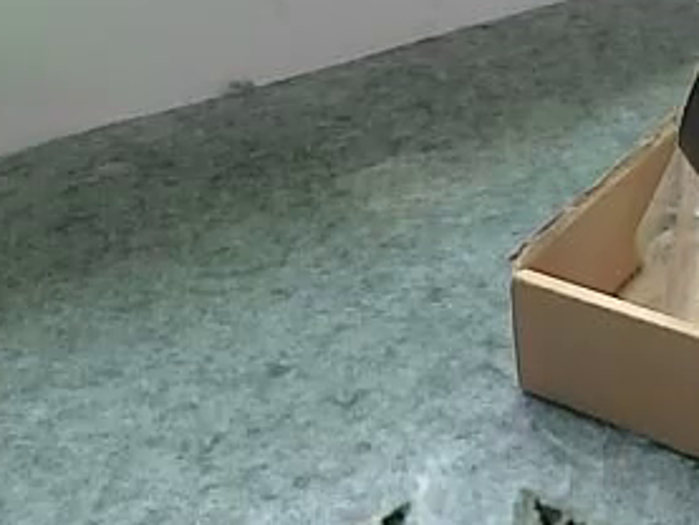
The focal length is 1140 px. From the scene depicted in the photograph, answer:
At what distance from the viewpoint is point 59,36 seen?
46.2cm

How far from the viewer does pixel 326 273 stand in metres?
0.379

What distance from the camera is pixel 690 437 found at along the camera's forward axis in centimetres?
28.3

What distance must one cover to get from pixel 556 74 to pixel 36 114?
21.2 cm

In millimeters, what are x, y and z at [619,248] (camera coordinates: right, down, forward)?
(82, -5, 343)

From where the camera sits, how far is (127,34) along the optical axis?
1.549 ft

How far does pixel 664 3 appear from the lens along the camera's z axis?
540 mm

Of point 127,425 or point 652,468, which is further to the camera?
point 127,425

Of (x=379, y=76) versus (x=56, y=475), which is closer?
(x=56, y=475)

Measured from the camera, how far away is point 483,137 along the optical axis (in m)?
0.447

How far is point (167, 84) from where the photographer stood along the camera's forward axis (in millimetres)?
489

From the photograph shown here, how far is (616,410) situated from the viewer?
295 mm

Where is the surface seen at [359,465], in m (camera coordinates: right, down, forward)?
(0.002, 0.054, 0.302)

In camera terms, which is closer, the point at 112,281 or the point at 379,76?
the point at 112,281

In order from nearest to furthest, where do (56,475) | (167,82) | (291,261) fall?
(56,475)
(291,261)
(167,82)

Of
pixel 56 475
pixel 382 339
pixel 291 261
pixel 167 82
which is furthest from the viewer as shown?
pixel 167 82

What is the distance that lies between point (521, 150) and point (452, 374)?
0.136 metres

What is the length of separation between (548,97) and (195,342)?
19.6 centimetres

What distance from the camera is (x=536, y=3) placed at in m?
0.550

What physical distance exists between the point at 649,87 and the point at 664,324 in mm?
223

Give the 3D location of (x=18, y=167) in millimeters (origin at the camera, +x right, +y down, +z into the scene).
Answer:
(-125, -35, 460)

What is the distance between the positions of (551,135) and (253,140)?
11.7cm

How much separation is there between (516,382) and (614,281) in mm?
49
